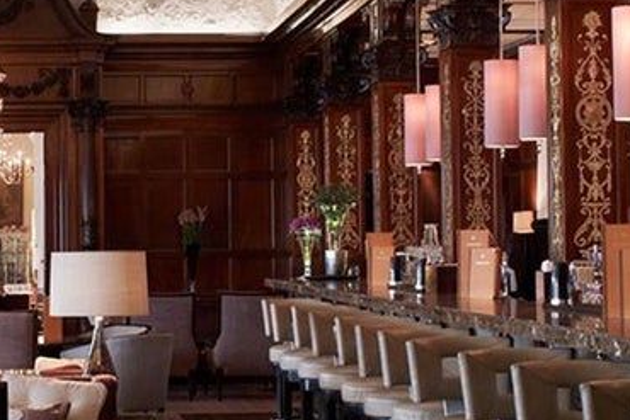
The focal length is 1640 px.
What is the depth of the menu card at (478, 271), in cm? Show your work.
Opposite edges: (478, 245), (478, 304)
Actual size ≈ 29.4 cm
Size in pixels = 304 - 245 = 59 px
Depth = focal length × actual size / size in pixels = 1640 × 29.4 / 59 = 817.2 cm
